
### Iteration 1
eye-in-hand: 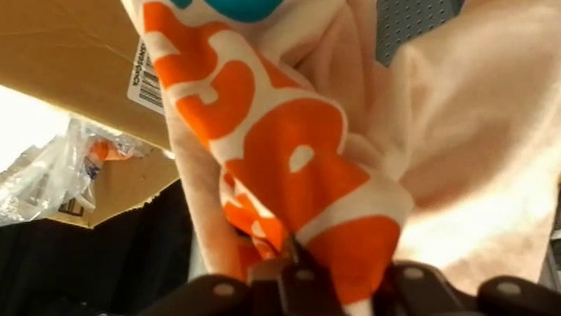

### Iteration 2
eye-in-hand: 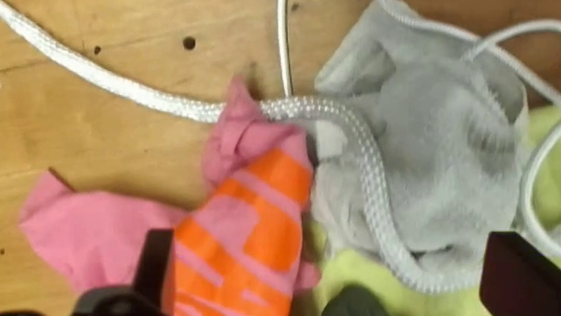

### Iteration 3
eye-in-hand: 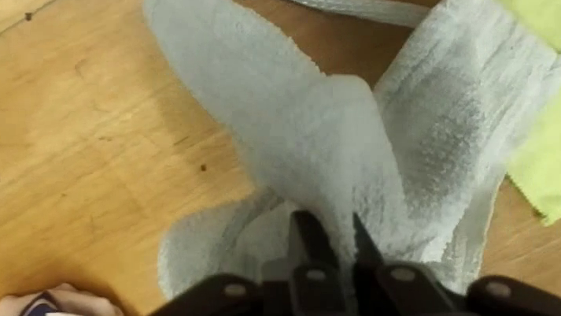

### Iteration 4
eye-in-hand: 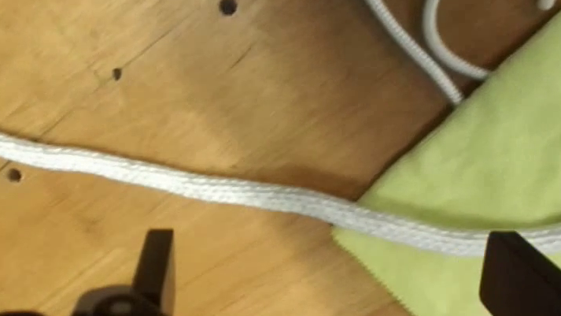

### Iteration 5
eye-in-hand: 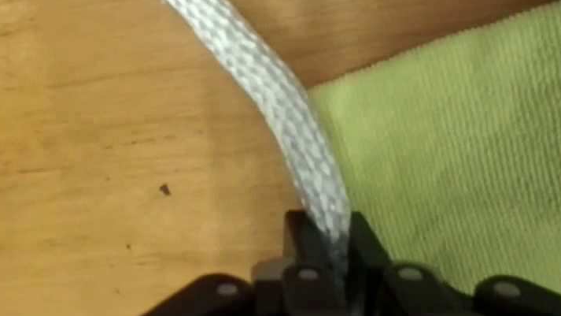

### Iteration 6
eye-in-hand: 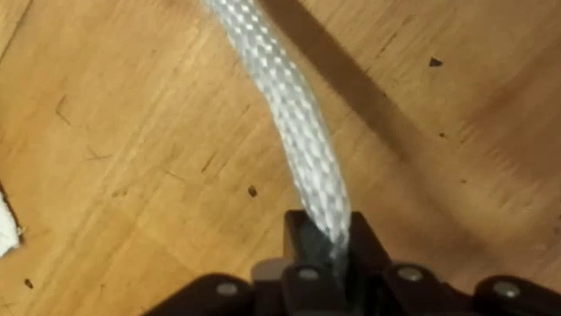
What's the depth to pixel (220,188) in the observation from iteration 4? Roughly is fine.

31 centimeters.

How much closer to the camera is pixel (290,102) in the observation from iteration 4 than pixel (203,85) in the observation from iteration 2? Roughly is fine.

11 centimeters.

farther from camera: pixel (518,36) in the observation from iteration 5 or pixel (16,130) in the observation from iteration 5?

Pixel (16,130) in the observation from iteration 5.

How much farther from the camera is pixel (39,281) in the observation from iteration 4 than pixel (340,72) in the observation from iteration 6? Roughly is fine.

10 centimeters.

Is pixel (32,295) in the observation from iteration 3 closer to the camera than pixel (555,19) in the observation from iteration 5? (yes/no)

No.

